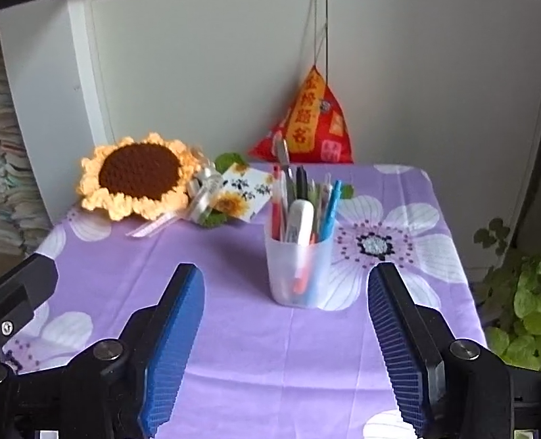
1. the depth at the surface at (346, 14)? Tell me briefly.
The camera is 72 centimeters from the surface at (346, 14).
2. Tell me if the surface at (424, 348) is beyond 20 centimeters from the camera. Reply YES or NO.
NO.
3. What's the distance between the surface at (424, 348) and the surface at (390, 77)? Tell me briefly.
Looks like 80 centimeters.
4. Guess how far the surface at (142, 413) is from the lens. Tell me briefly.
Close to 7 centimeters.
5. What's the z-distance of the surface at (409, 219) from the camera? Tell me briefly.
Roughly 55 centimeters.
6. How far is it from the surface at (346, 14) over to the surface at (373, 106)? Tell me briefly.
Best guess: 21 centimeters.
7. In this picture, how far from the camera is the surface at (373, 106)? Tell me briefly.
83 centimeters, roughly.
